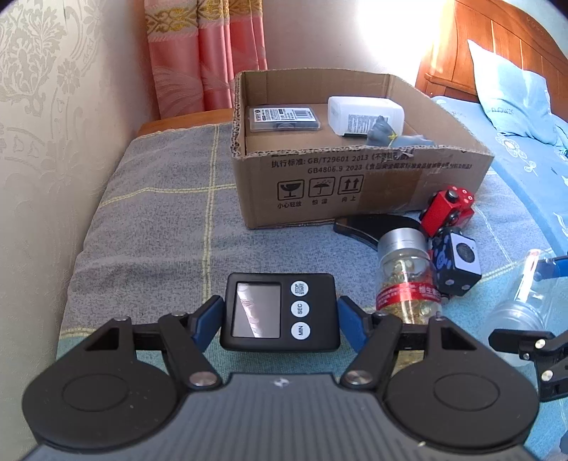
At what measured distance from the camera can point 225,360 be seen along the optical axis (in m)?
0.160

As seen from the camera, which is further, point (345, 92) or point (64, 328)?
point (345, 92)

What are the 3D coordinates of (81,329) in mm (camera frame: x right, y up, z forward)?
(-160, -73, 159)

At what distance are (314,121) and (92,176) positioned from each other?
0.288 metres

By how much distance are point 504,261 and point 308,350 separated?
236 mm

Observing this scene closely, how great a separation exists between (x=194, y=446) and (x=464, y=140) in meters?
0.331

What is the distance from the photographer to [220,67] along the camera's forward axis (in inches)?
16.26

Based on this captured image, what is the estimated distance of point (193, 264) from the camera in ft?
0.654

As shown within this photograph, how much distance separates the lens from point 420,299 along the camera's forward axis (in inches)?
5.51

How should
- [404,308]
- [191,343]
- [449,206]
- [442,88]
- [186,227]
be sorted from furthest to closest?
[442,88]
[186,227]
[449,206]
[404,308]
[191,343]

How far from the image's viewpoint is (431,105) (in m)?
0.275

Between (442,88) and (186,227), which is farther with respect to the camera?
(442,88)

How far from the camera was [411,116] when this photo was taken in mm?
327

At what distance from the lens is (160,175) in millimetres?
271

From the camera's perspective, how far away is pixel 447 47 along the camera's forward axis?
66.6cm

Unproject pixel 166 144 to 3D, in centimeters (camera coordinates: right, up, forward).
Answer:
(-15.3, 12.5, 31.7)

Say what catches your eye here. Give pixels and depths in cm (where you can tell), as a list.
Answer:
- grey toy (387, 136): 23.6 cm
- blue pillow (511, 85)
- flat black case (284, 118): 30.9 cm
- black digital timer (278, 312): 14.2 cm
- open cardboard box (355, 177): 19.5 cm
- white bottle (362, 113): 26.9 cm

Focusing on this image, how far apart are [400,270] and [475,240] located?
0.143 metres
